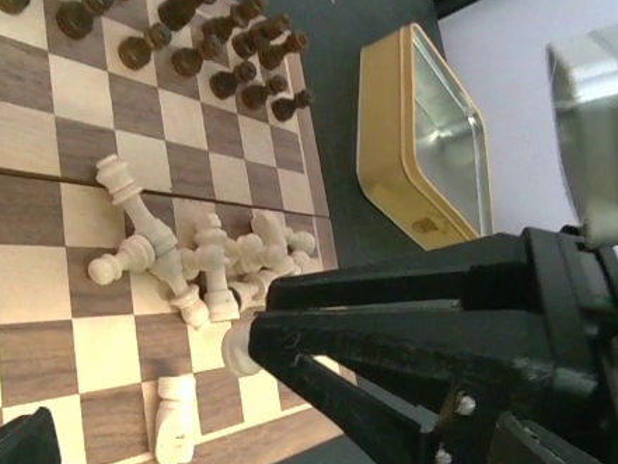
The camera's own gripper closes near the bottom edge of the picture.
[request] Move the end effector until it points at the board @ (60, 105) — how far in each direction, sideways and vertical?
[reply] 9.5 cm left and 2.8 cm up
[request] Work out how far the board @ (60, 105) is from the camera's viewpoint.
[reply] 23.7 cm
